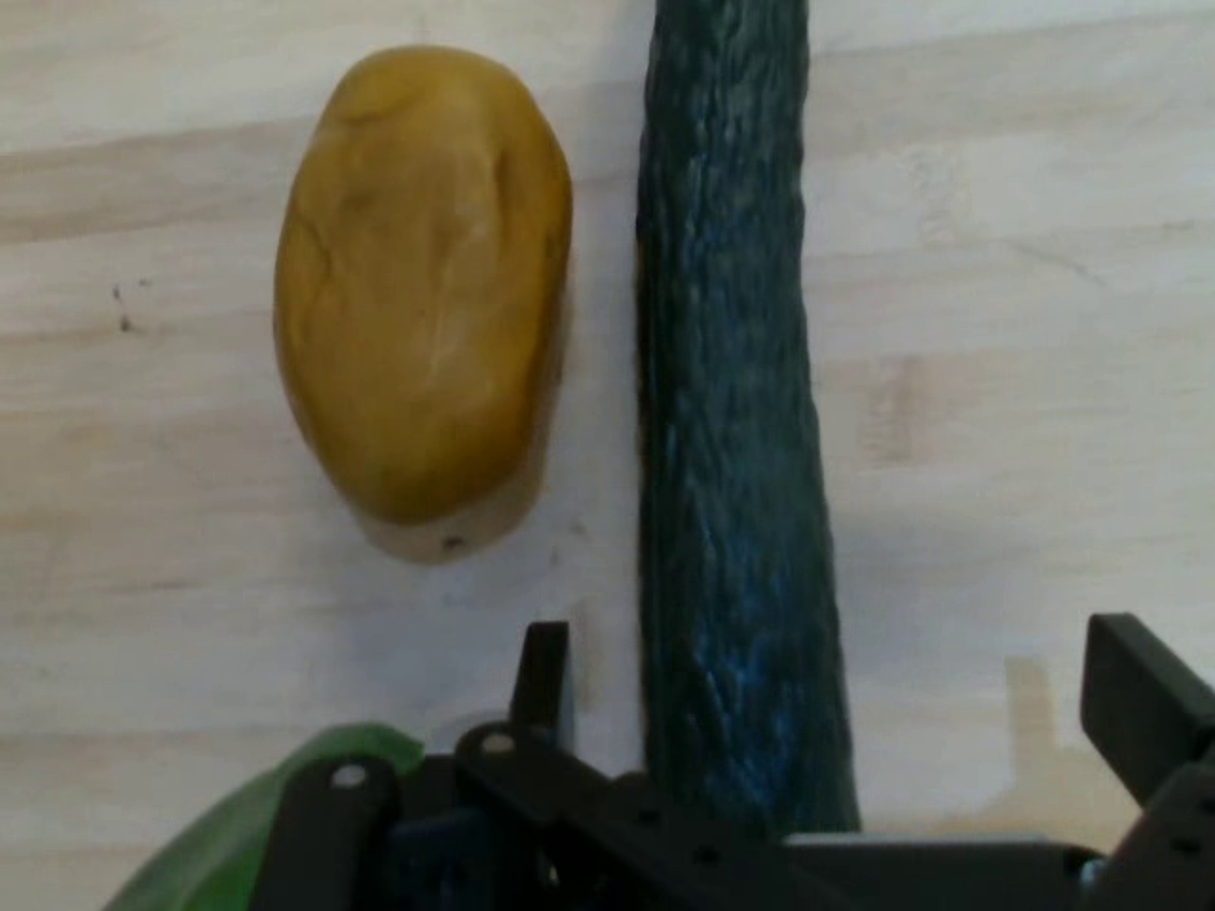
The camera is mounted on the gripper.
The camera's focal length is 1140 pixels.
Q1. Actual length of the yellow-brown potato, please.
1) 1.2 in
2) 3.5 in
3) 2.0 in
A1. 2

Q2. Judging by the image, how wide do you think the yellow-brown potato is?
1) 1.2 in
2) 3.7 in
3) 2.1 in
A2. 3

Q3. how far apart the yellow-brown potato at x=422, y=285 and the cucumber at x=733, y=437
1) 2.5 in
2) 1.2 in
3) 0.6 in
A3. 1

